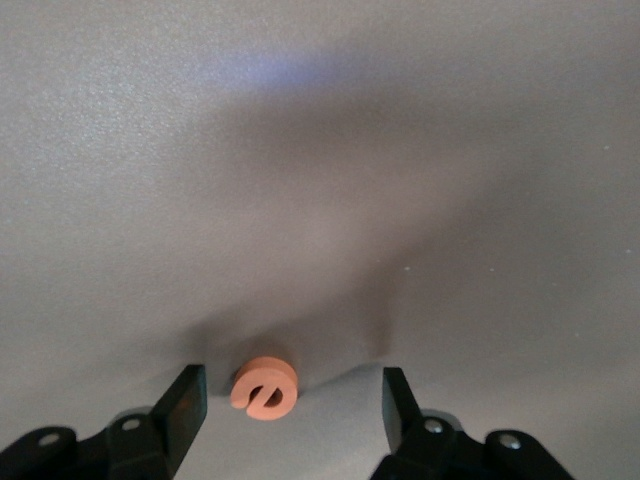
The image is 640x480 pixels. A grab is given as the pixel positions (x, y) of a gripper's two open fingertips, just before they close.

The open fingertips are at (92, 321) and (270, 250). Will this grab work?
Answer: No

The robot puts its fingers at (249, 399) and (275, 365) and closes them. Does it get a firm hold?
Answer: No

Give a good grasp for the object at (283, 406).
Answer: [[204, 377], [323, 390]]

